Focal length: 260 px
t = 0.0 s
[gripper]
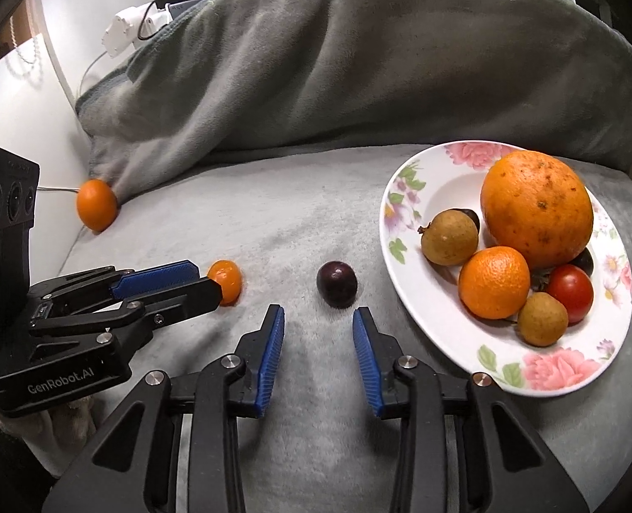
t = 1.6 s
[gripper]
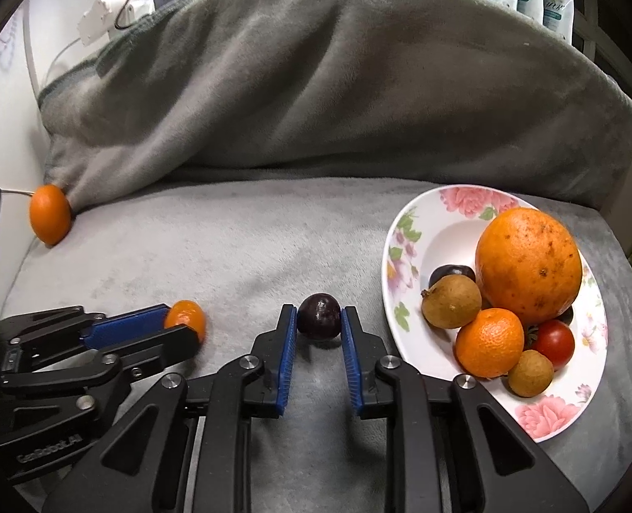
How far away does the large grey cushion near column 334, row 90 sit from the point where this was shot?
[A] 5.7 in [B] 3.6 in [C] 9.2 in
[A] 5.7 in
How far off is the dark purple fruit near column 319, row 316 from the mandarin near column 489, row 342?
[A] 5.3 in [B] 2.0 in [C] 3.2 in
[C] 3.2 in
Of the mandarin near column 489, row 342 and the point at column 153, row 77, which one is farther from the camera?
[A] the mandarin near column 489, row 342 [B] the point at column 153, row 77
[B] the point at column 153, row 77
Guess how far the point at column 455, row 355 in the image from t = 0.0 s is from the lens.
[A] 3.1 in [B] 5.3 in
[A] 3.1 in
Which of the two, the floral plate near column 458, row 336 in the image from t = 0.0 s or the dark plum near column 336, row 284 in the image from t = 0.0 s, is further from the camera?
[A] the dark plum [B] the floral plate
[A] the dark plum
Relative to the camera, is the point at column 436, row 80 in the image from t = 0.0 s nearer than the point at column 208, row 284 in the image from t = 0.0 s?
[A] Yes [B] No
[B] No
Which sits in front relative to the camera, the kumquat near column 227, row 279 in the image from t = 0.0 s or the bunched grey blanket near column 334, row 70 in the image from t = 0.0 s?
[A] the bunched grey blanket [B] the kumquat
[B] the kumquat
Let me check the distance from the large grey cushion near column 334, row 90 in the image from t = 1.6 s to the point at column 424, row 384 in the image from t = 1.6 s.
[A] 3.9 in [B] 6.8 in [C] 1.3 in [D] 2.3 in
[B] 6.8 in
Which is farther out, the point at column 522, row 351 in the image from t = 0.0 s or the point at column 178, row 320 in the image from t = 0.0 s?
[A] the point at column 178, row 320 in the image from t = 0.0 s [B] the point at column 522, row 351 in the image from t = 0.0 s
[A] the point at column 178, row 320 in the image from t = 0.0 s
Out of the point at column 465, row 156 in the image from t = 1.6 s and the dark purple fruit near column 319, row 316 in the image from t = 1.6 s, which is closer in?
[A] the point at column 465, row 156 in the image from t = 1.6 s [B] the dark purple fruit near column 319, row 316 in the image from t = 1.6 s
[B] the dark purple fruit near column 319, row 316 in the image from t = 1.6 s
